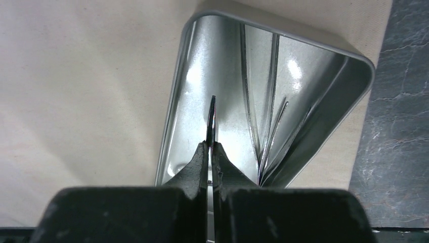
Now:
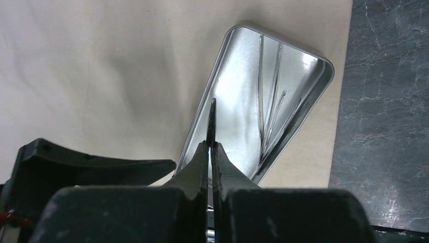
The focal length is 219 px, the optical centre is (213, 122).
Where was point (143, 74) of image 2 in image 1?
[76, 95]
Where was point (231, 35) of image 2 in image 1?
[195, 26]
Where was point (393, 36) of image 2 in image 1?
out of view
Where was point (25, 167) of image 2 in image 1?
moved
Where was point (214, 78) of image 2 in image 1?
[181, 90]
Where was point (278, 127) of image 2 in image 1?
[280, 142]
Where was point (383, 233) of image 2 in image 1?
[406, 233]
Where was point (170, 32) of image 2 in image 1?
[95, 28]
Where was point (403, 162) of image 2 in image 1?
out of view
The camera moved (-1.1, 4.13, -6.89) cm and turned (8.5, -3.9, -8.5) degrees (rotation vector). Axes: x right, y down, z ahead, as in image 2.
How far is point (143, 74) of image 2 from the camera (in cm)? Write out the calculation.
In image 1: (76, 95)
Lens distortion: small
Without the rotation = (76, 95) rotated by (-8.5, 3.9, 8.5) degrees = (100, 110)
Parallax in x = 100 - 143 = -43 px
Pixels from centre = 100 - 213 = -113 px
Depth = (focal length · move right - pixels from centre · move ahead) / parallax = (219 · (-1.1) - (-113) · (-6.89)) / (-43) = (-240.9 - 778.57) / (-43) = -1019.47 / (-43) = 23.7 cm
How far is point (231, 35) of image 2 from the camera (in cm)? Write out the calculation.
In image 1: (195, 26)
Lens distortion: small
Without the rotation = (195, 26) rotated by (-8.5, 3.9, 8.5) degrees = (222, 62)
Parallax in y = 62 - 35 = 27 px
Pixels from centre = 62 - 122 = -60 px
Depth = (focal length · move down - pixels from centre · move ahead) / parallax = (219 · 4.13 - (-60) · (-6.89)) / 27 = (904.47 - 413.4) / 27 = 491.07 / 27 = 18.2 cm
